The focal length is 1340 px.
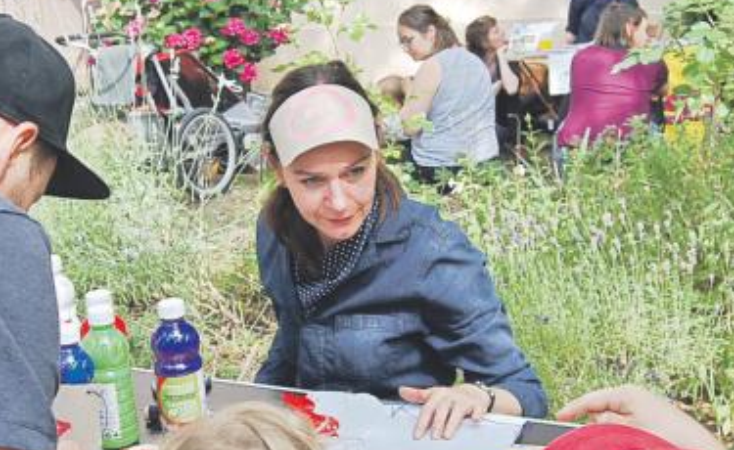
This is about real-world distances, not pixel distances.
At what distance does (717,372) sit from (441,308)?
1693mm

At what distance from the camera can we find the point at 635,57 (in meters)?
3.83

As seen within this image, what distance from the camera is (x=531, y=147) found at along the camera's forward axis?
734 centimetres

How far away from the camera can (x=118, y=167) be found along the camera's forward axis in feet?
18.2

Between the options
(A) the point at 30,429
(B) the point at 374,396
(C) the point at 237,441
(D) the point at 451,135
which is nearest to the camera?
(A) the point at 30,429

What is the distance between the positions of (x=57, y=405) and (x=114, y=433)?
12cm

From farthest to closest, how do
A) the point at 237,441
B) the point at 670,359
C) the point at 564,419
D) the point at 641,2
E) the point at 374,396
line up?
the point at 641,2 > the point at 670,359 > the point at 374,396 > the point at 564,419 > the point at 237,441

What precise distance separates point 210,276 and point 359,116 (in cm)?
260

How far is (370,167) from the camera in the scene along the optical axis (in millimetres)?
2684

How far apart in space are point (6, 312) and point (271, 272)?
1573mm

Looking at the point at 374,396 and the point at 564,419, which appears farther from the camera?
the point at 374,396

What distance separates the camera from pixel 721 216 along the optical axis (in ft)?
14.4

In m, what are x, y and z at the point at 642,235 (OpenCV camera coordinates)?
(0.92, 0.04, 4.57)

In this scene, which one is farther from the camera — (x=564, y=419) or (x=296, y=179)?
(x=296, y=179)

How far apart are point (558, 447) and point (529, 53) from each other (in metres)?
7.37

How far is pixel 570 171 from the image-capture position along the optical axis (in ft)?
17.5

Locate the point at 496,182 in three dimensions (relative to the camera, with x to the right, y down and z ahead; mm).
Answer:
(520, -167, 5511)

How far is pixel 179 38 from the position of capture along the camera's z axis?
7.91 meters

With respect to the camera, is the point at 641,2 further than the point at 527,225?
Yes

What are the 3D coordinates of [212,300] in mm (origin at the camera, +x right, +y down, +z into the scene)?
(-586, 285, 5033)

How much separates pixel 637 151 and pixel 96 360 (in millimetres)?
3285

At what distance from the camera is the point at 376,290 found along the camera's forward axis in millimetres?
2705

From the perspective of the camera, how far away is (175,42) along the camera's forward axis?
25.9 feet
